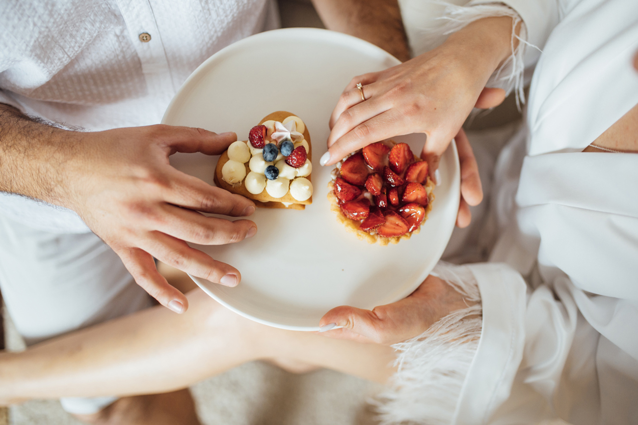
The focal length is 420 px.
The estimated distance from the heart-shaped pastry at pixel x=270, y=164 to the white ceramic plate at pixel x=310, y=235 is 7.1 cm.
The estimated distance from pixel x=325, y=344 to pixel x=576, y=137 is 30.6 cm.
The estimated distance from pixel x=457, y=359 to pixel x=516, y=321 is 6.5 cm.
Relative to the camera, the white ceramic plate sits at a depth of 37.2 cm.
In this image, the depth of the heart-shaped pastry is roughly 35.8 cm.
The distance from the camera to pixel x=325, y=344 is 41.7 cm.
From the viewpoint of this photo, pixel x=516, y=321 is 39.0 cm away.
